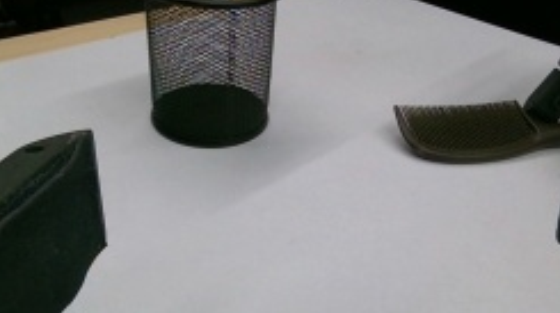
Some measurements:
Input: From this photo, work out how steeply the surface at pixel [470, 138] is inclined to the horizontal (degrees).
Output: 6
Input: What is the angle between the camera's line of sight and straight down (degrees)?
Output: 56
